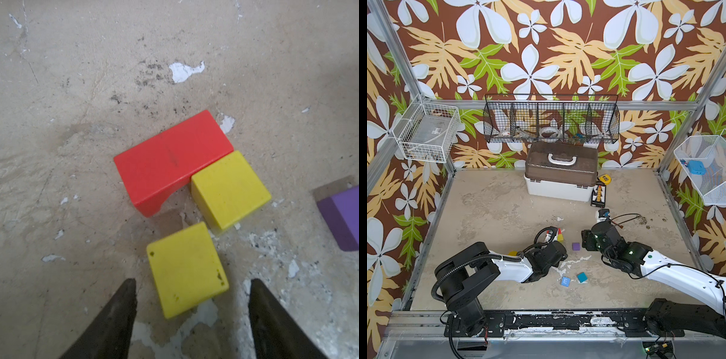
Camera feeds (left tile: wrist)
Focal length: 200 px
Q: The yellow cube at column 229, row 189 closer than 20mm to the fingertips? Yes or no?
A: No.
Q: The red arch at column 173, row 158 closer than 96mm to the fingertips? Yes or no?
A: Yes.
